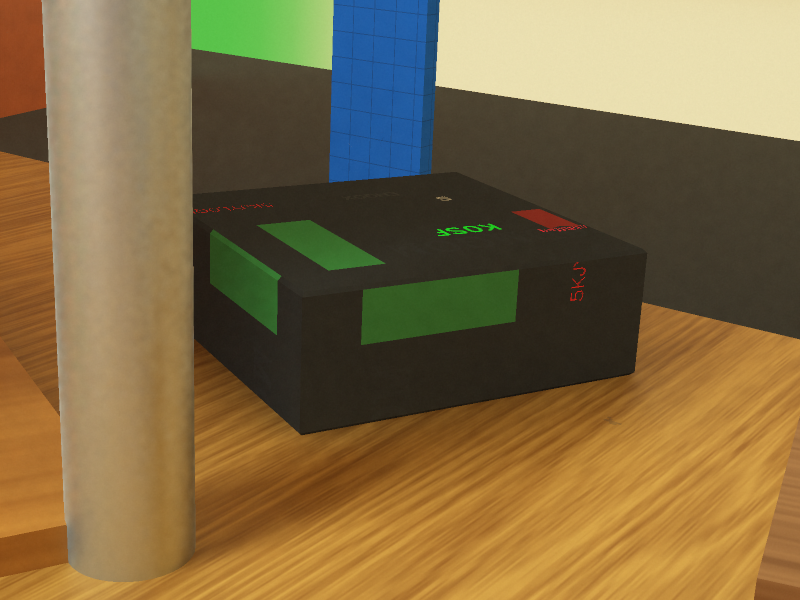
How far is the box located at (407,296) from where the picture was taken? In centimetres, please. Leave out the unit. 24.7
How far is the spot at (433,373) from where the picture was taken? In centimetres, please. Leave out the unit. 25.6
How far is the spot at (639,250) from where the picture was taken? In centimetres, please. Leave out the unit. 27.3
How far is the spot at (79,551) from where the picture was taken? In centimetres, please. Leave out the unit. 19.5
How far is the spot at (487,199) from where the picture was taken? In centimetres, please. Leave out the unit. 30.9
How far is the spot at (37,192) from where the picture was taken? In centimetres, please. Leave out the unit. 41.2
